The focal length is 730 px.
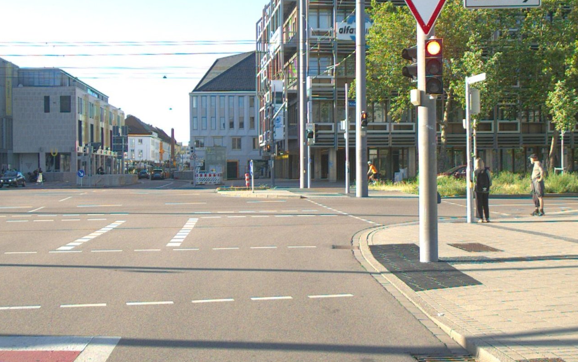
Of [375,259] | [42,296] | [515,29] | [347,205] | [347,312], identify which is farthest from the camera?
[515,29]

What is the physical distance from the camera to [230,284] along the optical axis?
30.5 ft

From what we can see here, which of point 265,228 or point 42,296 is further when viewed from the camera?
point 265,228

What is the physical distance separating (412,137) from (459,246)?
55533mm

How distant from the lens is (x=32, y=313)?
7.39 m

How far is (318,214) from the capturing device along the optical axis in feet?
70.7

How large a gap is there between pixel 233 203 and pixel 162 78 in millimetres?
12986

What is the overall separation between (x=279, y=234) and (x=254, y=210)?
7340mm

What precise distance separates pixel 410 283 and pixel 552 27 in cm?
5549

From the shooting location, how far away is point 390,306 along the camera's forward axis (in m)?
8.09

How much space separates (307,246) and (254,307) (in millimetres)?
5677

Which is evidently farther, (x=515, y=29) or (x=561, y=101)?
(x=515, y=29)

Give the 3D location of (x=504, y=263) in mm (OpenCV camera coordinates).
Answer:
(3143, 1149, 10781)

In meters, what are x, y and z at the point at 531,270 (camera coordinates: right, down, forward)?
(3.30, 1.15, 10.07)

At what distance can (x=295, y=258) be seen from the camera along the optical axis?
12.0 meters

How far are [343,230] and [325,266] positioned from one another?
5.61 metres

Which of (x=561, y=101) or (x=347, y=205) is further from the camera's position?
(x=561, y=101)

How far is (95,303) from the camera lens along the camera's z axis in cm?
801

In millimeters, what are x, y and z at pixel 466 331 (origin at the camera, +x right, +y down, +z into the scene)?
(1594, 1284, 6649)

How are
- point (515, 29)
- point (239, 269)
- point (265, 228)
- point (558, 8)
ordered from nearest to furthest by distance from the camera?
1. point (239, 269)
2. point (265, 228)
3. point (558, 8)
4. point (515, 29)

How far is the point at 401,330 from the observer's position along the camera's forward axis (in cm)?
687

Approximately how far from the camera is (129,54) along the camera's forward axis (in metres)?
36.1

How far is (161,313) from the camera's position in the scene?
749 centimetres
